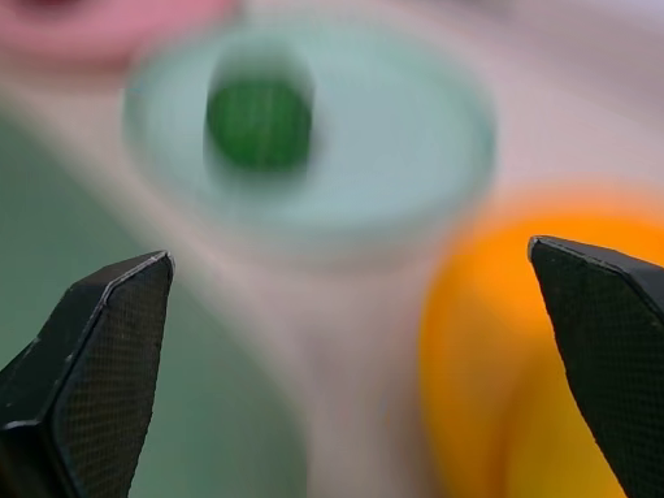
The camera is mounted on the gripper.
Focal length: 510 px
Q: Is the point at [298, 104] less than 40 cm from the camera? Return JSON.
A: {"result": true}
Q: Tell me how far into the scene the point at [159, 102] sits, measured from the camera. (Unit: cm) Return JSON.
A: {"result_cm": 27.3}
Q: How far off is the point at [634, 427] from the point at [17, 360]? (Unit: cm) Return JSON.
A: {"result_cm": 8.4}
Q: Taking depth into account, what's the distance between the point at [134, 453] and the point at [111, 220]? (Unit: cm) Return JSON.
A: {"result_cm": 16.6}
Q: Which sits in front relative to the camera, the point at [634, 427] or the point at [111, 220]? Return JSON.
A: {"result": "point at [634, 427]"}
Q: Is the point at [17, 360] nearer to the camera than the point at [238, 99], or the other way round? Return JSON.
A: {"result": "point at [17, 360]"}
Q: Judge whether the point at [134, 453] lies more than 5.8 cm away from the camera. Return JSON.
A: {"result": true}
